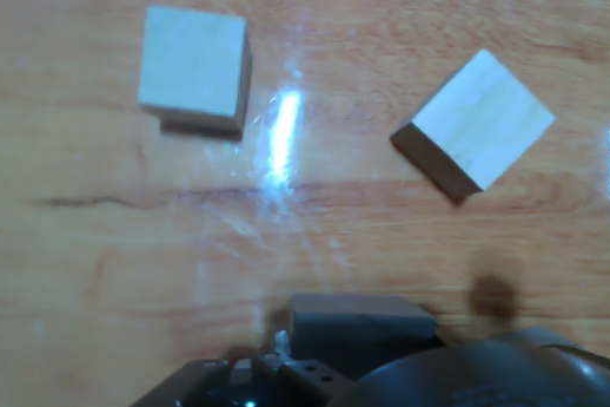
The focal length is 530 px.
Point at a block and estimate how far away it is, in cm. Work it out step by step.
Location: (482, 122)
Opposite edges: (427, 174), (520, 82)
Span in the image = √((520 − 427)² + (174 − 82)²) = 131 px
Actual span ≈ 6.5 cm
Distance from the camera = focal length × actual span ÷ span in the image = 530 × 6.5 ÷ 131 = 26.3 cm
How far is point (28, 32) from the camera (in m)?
0.31
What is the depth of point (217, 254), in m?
0.31
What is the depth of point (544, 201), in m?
0.30
